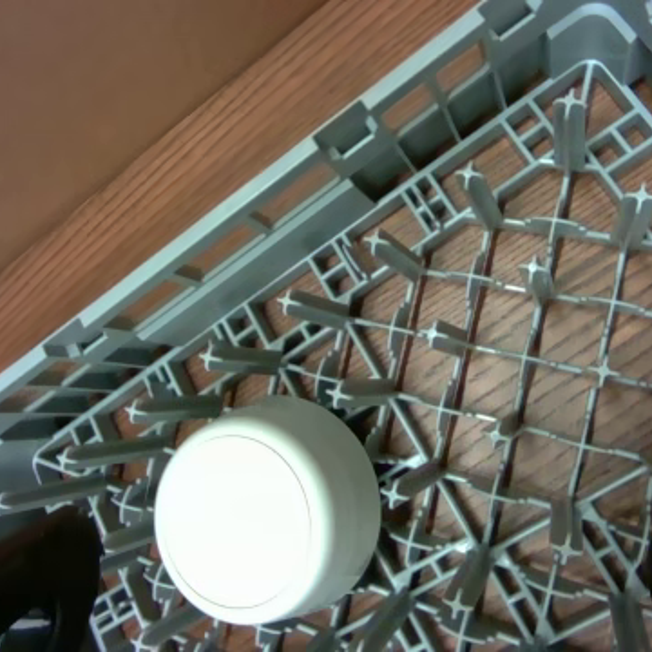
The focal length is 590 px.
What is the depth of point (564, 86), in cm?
33.8
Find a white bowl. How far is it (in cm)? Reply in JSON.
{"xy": [267, 508], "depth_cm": 27.2}
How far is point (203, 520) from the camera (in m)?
0.282
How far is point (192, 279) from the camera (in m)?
0.335
